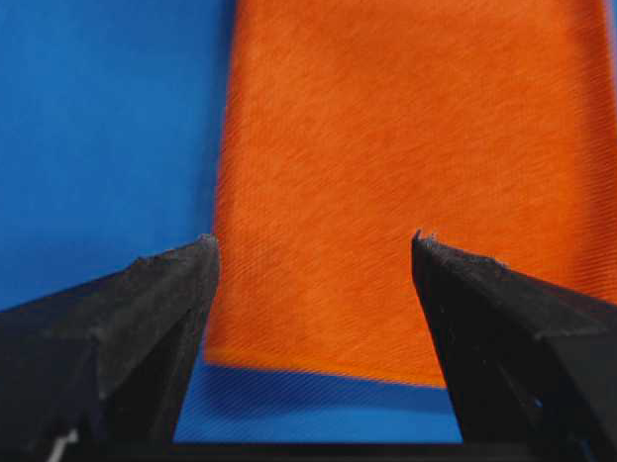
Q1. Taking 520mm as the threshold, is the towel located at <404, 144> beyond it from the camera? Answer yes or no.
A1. no

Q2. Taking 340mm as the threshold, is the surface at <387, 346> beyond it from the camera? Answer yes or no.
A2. no

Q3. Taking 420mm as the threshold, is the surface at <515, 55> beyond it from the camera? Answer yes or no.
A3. no

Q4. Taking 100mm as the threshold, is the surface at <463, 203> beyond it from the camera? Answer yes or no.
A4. yes

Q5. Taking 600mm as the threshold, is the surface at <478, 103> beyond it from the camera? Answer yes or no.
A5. no

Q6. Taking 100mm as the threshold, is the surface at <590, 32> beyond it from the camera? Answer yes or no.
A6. yes

